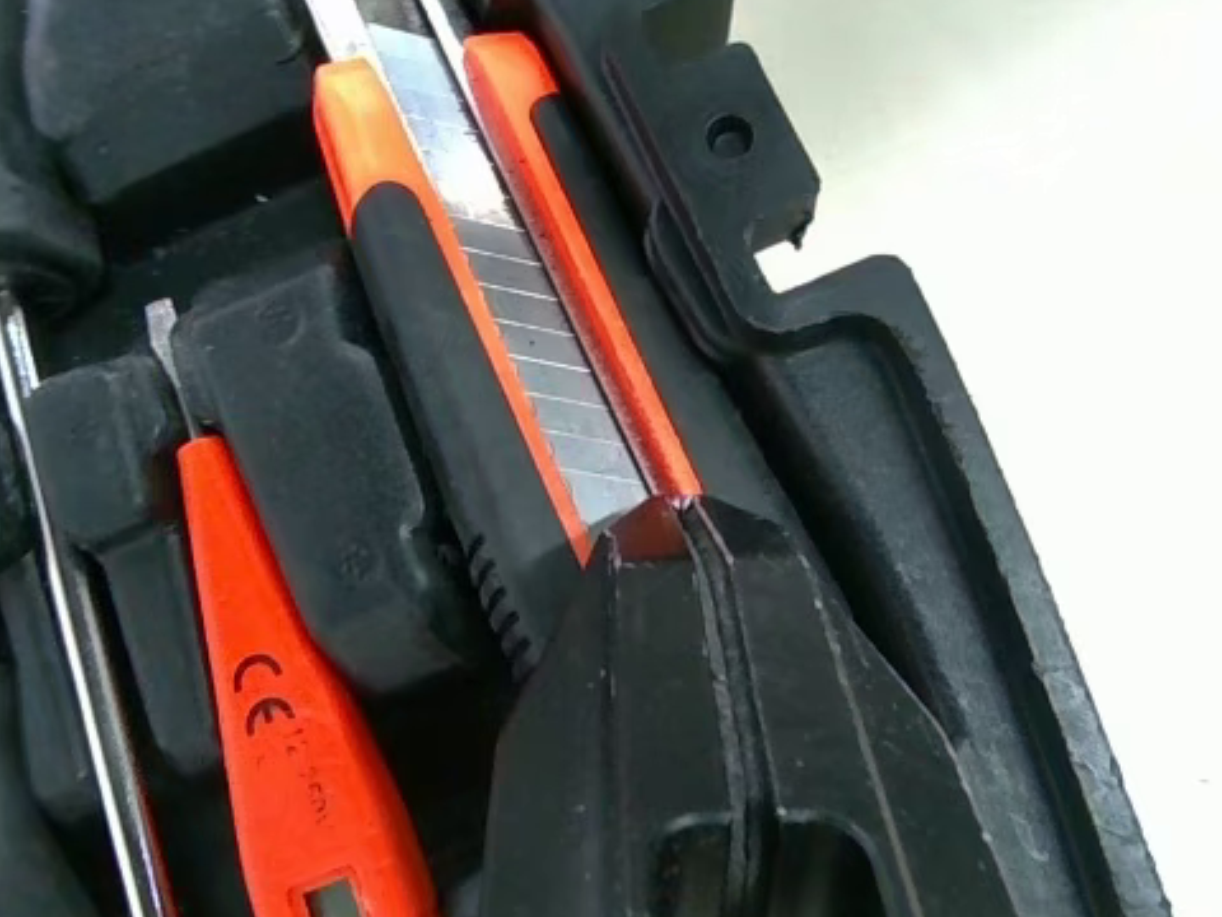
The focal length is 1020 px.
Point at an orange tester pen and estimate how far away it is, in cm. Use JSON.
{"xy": [286, 808], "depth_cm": 9.6}
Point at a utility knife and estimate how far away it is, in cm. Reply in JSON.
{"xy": [472, 301], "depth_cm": 10.6}
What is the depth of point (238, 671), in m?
0.100
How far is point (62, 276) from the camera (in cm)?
11.8
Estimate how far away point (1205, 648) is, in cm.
10.6
